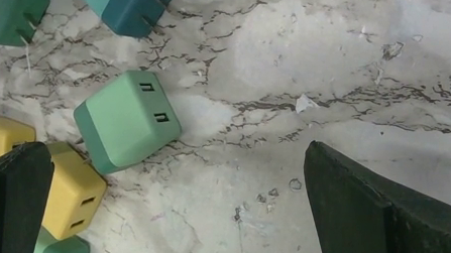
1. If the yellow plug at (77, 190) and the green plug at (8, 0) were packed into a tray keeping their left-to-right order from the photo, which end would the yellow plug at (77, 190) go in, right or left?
right
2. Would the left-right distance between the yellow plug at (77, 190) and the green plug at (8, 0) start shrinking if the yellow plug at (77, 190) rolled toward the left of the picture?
yes
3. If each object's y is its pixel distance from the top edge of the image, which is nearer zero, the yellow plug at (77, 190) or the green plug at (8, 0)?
the green plug
